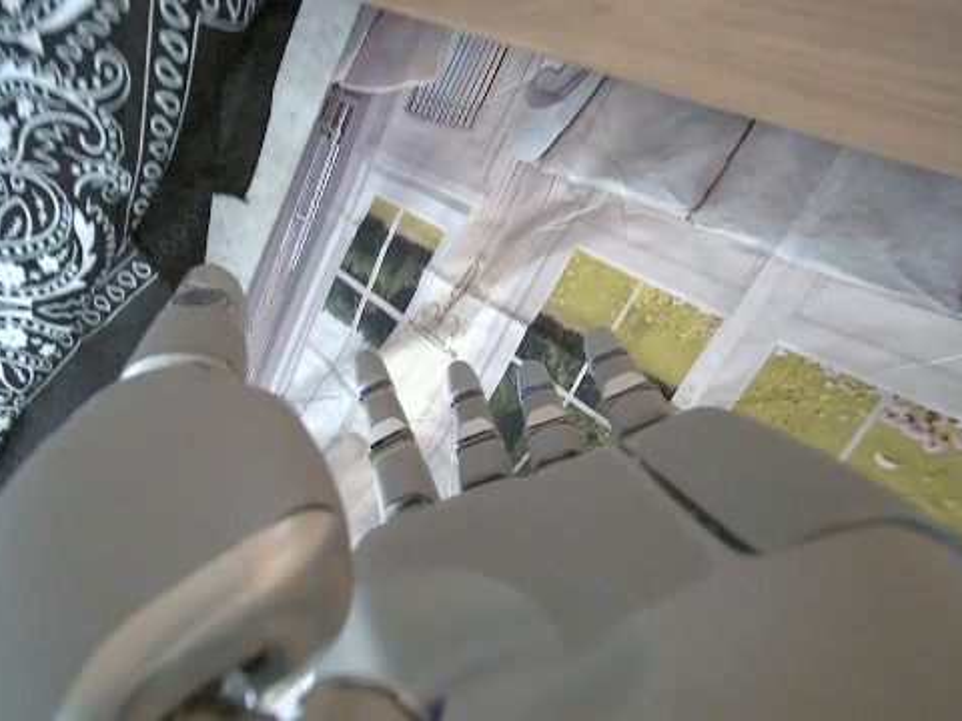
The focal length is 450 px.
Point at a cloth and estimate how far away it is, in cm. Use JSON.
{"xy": [646, 147], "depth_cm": 45.6}
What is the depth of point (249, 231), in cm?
89.9
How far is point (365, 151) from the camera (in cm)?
71.4
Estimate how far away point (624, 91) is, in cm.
48.0
